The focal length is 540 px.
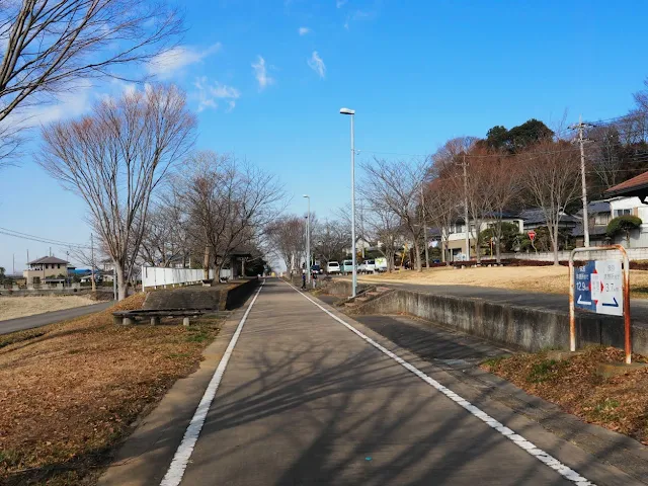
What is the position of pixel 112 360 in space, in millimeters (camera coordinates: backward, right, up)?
(-10492, -4070, -2274)

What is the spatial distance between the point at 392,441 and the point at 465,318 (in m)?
9.11

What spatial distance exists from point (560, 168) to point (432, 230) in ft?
114

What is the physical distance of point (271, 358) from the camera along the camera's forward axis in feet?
35.2

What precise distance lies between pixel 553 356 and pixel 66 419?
6.99 metres

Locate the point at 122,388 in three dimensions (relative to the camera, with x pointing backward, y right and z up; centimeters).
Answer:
(-796, -296, -213)

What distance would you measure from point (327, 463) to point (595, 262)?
5.44 m

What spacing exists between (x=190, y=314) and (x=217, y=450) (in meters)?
13.2

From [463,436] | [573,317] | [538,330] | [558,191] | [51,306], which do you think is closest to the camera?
[463,436]

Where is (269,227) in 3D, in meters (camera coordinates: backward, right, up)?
(-50.34, -5.01, 1.45)

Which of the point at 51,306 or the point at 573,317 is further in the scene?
the point at 51,306

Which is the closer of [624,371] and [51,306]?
[624,371]

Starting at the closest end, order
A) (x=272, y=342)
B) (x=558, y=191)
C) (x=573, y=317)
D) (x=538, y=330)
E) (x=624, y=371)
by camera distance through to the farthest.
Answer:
1. (x=624, y=371)
2. (x=573, y=317)
3. (x=538, y=330)
4. (x=272, y=342)
5. (x=558, y=191)

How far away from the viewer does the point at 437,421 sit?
20.6 ft

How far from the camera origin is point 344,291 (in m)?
31.7

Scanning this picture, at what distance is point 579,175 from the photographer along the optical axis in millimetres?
42250

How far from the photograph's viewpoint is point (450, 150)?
2229 inches

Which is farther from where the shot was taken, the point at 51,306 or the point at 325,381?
the point at 51,306

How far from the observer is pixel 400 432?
5.87m

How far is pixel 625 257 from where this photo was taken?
7402 millimetres

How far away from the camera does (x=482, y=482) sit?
4426mm

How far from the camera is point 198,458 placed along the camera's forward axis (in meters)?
5.05

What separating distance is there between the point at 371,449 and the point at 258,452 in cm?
109
